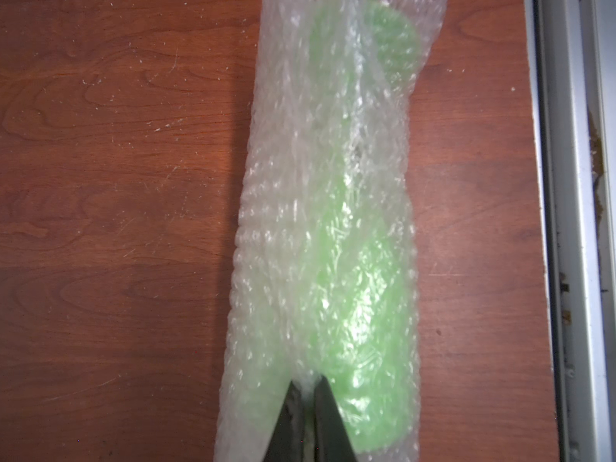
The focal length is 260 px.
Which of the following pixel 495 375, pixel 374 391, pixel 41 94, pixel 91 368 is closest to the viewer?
pixel 374 391

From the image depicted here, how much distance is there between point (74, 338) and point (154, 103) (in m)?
0.174

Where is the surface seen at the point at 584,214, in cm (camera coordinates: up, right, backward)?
(1.0, 18.0, -16.5)

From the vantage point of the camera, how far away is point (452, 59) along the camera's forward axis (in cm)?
17.9

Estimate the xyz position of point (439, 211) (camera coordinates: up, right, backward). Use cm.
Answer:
(1.2, 8.7, -17.1)

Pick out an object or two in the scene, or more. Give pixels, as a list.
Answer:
- green goblet [351,279]

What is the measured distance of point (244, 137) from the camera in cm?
19.0

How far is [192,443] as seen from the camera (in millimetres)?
175

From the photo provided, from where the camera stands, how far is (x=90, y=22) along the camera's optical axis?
0.214m

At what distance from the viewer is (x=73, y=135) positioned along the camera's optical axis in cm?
20.7

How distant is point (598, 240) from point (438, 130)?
12.2cm

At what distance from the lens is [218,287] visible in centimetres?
18.2

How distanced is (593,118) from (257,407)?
0.261m

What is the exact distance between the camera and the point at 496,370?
6.29 inches

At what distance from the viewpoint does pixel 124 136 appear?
0.661ft

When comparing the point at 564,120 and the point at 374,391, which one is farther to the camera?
the point at 564,120

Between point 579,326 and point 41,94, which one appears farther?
point 41,94

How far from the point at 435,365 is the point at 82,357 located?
0.815 feet
